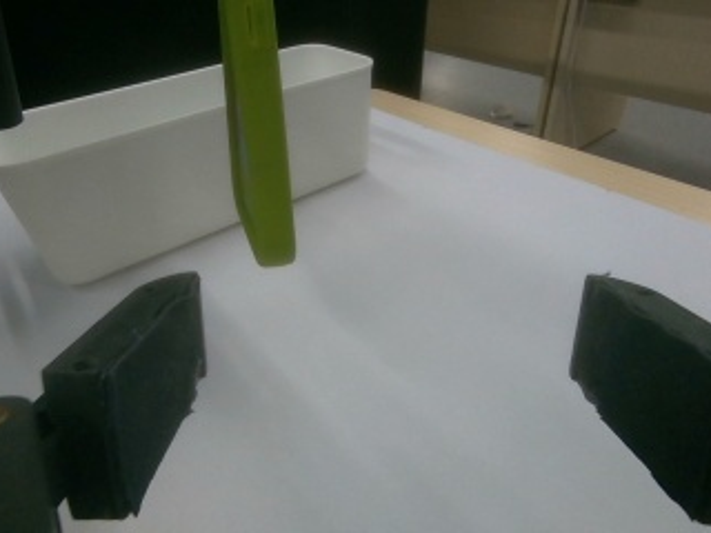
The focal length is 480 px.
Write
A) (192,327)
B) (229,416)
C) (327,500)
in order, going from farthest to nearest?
1. (229,416)
2. (327,500)
3. (192,327)

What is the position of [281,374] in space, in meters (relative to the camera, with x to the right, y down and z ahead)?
(-0.040, 0.058, 0.257)

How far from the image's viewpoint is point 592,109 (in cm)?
186.2

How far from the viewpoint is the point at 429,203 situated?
390 millimetres

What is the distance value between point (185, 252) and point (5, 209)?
0.193 meters

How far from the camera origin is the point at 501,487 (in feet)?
0.671

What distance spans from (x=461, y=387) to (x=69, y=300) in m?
0.251

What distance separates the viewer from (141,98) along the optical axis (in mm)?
367

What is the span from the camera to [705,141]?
2.003 meters

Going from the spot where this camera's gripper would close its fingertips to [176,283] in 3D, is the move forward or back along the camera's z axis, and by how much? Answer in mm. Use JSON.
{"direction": "back", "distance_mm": 24}

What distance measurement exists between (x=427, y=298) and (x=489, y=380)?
6.8 centimetres

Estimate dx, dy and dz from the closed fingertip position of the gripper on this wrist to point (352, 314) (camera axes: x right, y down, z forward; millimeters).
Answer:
(-8, 22, 178)

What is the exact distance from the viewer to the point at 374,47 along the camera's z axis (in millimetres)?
1269

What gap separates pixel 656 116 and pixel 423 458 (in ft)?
8.268

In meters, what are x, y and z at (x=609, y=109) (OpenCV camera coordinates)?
(1.034, -0.638, 1.981)

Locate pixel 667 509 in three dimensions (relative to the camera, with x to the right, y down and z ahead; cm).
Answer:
(12.5, 9.7, 19.5)

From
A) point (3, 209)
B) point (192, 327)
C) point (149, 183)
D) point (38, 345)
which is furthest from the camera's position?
point (3, 209)

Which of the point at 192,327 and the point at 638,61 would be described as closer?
the point at 192,327

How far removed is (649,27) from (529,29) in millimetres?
374

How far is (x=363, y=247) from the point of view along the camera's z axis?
345 millimetres

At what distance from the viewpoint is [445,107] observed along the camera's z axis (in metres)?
2.427

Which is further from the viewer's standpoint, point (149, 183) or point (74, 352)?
point (149, 183)

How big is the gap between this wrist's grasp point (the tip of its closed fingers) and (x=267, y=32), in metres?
0.084

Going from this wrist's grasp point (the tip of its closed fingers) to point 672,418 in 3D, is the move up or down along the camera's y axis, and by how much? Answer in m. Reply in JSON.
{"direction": "down", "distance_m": 0.017}

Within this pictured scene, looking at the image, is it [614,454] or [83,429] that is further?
[614,454]

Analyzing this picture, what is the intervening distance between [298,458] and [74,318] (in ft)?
0.583

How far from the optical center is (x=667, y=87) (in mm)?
1433
